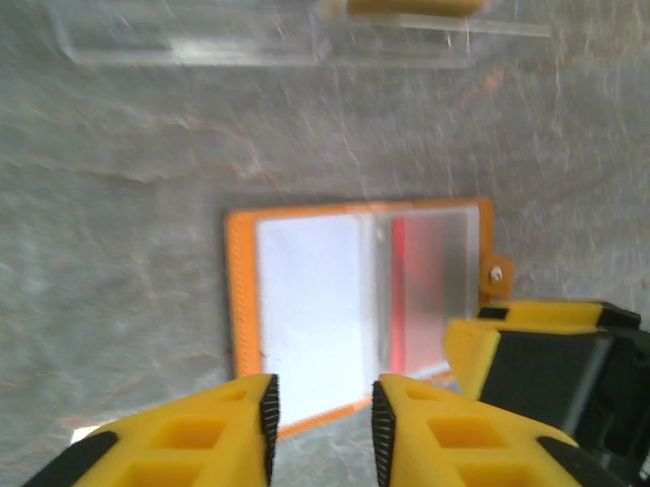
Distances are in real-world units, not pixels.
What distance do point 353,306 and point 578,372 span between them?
9.4cm

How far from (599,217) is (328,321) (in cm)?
23.9

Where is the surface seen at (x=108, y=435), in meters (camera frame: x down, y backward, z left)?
(0.031, -0.064, 0.034)

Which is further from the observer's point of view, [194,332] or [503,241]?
[503,241]

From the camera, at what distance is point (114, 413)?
16.0cm

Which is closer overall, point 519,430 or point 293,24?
point 519,430

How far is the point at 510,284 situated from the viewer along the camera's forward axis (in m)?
0.231

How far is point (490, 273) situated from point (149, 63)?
19.7cm

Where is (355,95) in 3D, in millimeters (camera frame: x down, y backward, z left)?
(-73, -195, -18)

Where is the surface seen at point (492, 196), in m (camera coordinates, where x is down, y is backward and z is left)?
(-0.030, -0.244, -0.105)

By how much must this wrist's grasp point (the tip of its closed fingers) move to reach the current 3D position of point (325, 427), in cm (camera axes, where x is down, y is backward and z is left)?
(6.0, -11.2, -0.2)

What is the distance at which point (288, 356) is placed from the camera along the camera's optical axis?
0.600 ft

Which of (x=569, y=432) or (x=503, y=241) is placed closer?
(x=569, y=432)

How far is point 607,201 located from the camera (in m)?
0.300

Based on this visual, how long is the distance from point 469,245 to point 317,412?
0.405 ft

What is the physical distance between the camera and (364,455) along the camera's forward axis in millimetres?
219

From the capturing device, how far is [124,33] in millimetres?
149

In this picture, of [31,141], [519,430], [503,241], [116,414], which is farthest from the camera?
[503,241]

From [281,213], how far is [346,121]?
0.193ft

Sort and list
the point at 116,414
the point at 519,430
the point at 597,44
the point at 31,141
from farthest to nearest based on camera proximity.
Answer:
1. the point at 597,44
2. the point at 116,414
3. the point at 31,141
4. the point at 519,430

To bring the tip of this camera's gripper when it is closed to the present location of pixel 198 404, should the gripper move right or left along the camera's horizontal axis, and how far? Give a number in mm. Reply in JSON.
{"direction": "left", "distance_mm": 24}

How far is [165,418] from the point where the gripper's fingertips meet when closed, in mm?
37

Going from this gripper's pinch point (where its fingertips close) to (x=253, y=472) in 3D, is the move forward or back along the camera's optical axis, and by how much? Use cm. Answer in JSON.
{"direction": "back", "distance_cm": 2.6}

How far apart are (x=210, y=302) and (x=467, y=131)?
0.170 m

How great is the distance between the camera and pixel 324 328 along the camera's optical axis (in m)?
0.189

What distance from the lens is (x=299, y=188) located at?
187mm

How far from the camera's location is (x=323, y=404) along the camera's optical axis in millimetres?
192
